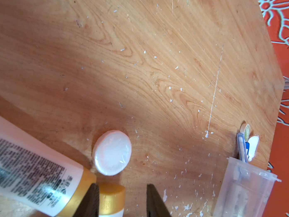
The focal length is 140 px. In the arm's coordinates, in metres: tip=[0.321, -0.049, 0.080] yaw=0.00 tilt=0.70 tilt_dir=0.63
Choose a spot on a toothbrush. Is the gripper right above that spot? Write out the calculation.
Toothbrush: pixel (242, 147)
Where the gripper would land: (94, 163)
Offset right in the picture ≈ 0.387 m
Offset up in the picture ≈ -0.055 m, ignoring height (the point only appears above the landing spot because of the viewpoint)
Picture right, in the arm's axes = (cos(yaw), sin(yaw)) = (cos(0.00), sin(0.00)) = (1.000, 0.000)
Picture up, in the arm's axes = (-sin(yaw), cos(yaw)) = (0.000, 1.000)
Move = offset right × picture right + offset up × picture up = 0.387 × (1.000, 0.000) + (-0.055) × (0.000, 1.000) = (0.387, -0.055) m
Target = tip + move = (0.321, -0.049) + (0.387, -0.055) = (0.708, -0.104) m
Distance to move = √(0.387² + (-0.055)²) = 0.391 m
Lined up (within 0.02 m)? 0.391 ≥ 0.02, so no
